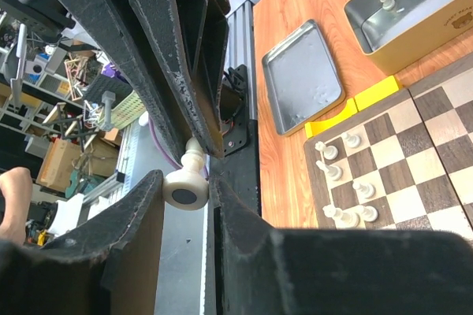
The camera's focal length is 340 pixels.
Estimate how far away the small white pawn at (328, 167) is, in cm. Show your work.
Physical size ≈ 3.2 cm
Edges: (320, 161), (340, 177)
Apparent size = √((340 - 320)² + (177 - 161)²) = 26 px
Distance = focal length × physical size / apparent size = 340 × 3.2 / 26 = 41.8 cm
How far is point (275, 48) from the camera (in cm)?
62.9
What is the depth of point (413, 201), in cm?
32.4
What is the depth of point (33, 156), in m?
4.407
